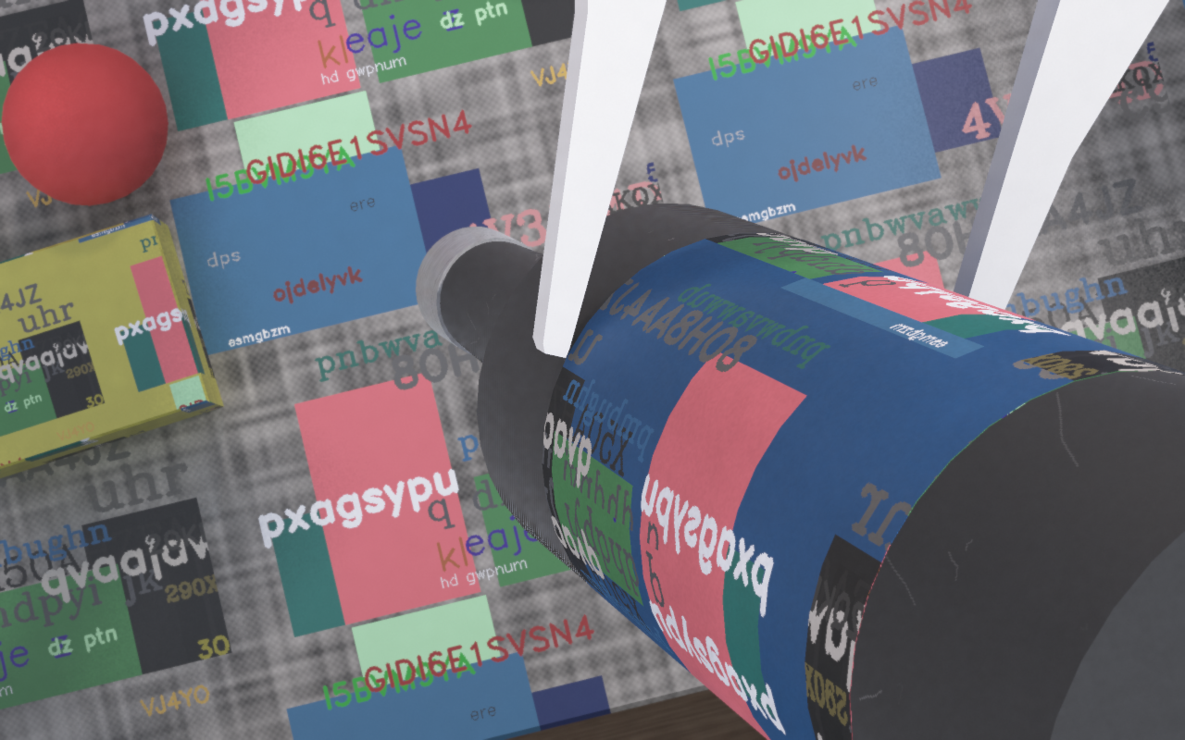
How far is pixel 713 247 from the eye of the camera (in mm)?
344

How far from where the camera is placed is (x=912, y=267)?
2.367ft

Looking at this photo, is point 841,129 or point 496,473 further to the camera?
point 841,129

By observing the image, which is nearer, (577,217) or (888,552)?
(888,552)

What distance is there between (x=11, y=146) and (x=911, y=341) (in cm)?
47.6

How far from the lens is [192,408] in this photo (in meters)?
0.691

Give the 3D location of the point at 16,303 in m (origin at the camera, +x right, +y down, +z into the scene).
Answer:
(-0.201, -0.023, 0.691)

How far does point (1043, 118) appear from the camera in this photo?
368mm

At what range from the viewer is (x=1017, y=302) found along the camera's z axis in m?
0.721

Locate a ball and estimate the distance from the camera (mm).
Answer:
[84, 124], 669 mm

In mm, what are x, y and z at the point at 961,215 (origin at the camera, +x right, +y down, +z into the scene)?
(135, -56, 723)

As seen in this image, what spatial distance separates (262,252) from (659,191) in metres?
0.147

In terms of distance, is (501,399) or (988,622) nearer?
(988,622)

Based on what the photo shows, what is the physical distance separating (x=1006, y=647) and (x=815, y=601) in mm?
40

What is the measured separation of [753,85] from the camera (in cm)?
72.7

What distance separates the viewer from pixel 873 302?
11.69 inches

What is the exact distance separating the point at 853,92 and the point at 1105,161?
96mm

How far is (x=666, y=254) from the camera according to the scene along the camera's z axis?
13.69 inches
